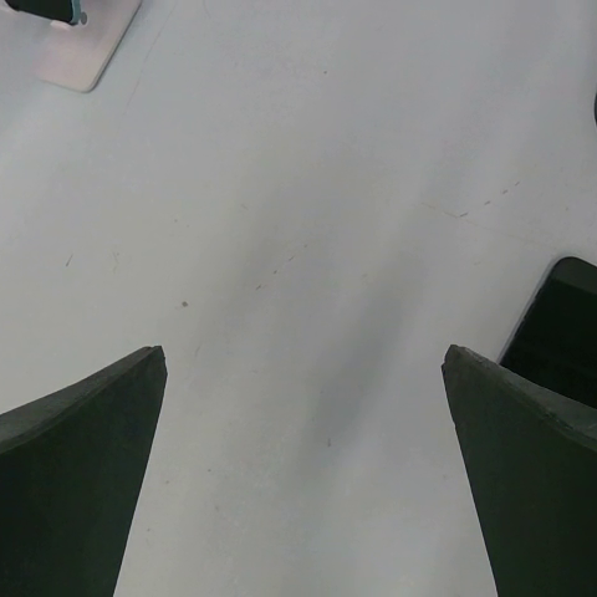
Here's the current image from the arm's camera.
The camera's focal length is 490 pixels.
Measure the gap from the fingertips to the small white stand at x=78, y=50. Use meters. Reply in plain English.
Straight-line range from the fingertips to the small white stand: 0.412 m.
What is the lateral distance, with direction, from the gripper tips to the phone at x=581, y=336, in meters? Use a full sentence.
The lateral move that lines the hand up with the phone at x=581, y=336 is 0.177 m to the right.
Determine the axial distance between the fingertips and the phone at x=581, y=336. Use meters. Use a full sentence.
The forward offset of the phone at x=581, y=336 from the gripper's fingertips along the tool axis is 0.096 m.
